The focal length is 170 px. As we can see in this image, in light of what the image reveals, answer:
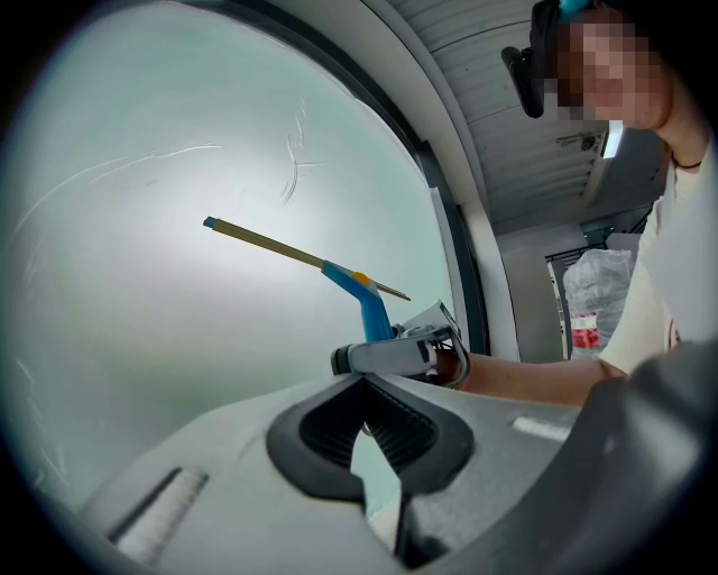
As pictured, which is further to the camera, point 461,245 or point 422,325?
point 461,245

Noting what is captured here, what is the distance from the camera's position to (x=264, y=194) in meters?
0.164

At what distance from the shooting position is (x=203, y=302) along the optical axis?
0.111 meters

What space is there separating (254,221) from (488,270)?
181.9cm

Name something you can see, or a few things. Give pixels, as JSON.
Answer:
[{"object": "squeegee", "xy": [356, 293]}]

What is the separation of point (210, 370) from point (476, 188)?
2.199 meters

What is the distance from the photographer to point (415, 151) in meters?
1.049

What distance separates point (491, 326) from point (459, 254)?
3.206 feet

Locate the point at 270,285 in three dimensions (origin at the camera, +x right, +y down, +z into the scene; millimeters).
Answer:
(-90, -3, 159)

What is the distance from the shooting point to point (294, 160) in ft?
0.666

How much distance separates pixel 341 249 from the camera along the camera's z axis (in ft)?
0.800

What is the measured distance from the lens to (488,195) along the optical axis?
1720 millimetres

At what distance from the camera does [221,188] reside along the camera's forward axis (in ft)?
0.421

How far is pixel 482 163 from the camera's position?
1.317m

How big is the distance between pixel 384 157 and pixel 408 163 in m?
0.359

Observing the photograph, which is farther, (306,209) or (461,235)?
(461,235)

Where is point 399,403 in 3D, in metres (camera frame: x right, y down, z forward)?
(0.019, 0.054, 0.070)

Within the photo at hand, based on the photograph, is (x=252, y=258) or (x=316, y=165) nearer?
(x=252, y=258)
